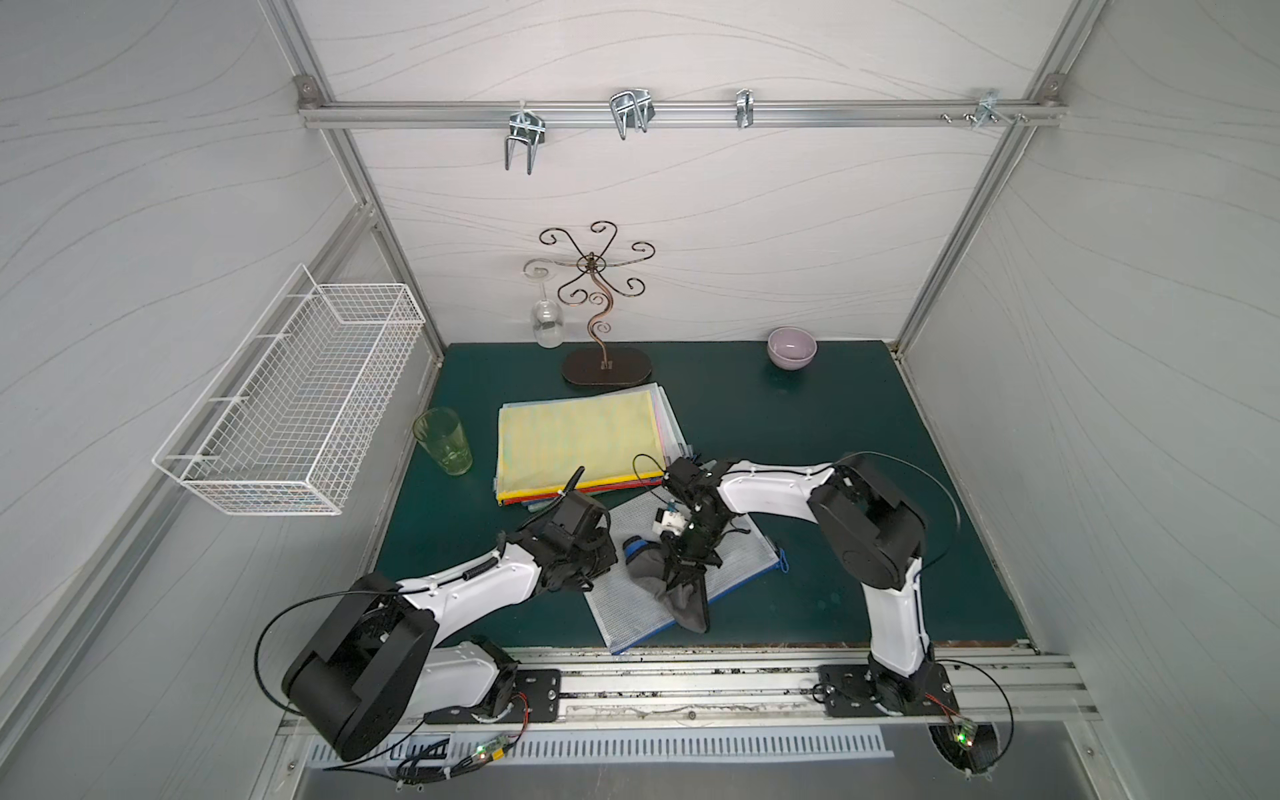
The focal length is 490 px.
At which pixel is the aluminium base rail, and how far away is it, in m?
(995, 690), 0.689 m
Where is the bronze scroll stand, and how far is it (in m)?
(587, 369), 1.180 m
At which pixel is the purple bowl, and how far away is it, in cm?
(790, 348), 120.2 cm
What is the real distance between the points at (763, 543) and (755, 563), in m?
0.042
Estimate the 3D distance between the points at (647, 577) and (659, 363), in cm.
53.3
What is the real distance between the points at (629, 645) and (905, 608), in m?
0.428
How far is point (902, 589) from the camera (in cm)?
54.1
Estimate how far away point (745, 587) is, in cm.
85.2
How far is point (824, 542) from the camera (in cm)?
55.1
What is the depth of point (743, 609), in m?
0.833
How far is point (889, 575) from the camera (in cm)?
51.2
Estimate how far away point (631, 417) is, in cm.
110.0
